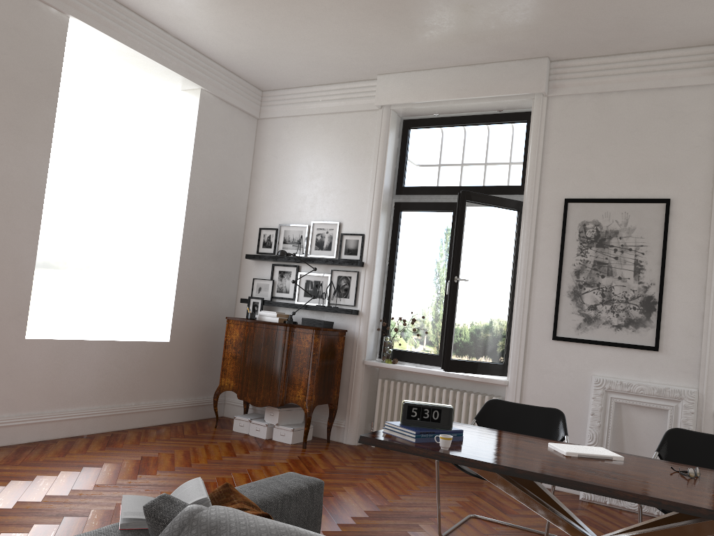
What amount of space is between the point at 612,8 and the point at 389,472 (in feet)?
14.1

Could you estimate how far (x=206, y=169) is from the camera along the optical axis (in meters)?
6.92

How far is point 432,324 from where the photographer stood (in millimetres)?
6587

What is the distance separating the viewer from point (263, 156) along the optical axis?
297 inches

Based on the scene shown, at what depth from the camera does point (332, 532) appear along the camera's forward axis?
386cm

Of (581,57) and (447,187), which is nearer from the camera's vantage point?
(581,57)

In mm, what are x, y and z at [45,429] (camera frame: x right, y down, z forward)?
(-2706, 1286, 5373)

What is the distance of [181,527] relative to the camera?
1.62 meters

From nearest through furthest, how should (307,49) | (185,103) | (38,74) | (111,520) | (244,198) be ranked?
1. (111,520)
2. (38,74)
3. (307,49)
4. (185,103)
5. (244,198)

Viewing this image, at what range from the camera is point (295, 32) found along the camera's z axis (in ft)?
19.4

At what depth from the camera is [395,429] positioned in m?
3.24

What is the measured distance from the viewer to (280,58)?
659cm

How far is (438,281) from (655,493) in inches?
163

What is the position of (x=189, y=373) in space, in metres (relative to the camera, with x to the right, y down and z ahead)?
(-1.87, 1.02, 6.89)

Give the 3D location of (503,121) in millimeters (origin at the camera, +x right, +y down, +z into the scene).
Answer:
(1524, -1657, 6418)

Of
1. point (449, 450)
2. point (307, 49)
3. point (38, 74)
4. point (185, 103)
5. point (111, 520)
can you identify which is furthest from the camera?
point (185, 103)

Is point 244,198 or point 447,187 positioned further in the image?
point 244,198

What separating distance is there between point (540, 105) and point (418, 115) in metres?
1.43

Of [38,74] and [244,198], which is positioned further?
[244,198]

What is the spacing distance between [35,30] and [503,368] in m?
5.11

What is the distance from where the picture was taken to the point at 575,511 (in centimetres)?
494

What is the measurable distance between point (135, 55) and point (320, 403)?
3890 millimetres

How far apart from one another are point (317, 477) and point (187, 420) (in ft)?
7.72
